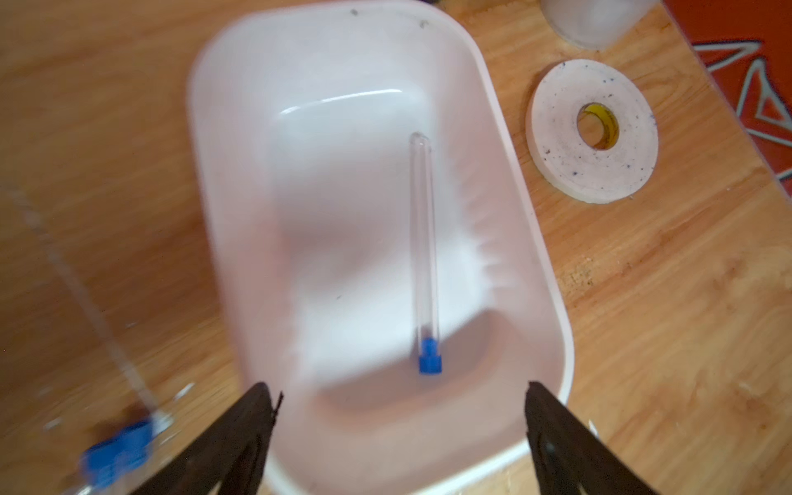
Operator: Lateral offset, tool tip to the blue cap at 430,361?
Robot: Right 2.0 centimeters
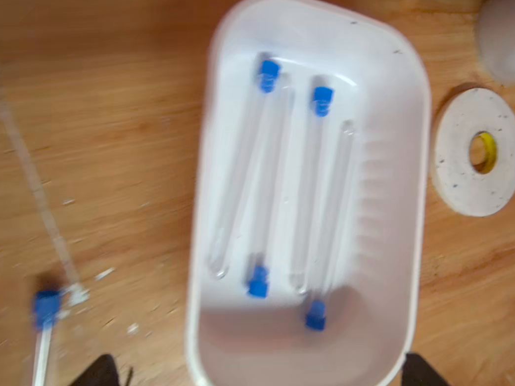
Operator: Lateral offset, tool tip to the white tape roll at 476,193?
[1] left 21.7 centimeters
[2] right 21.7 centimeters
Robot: 2
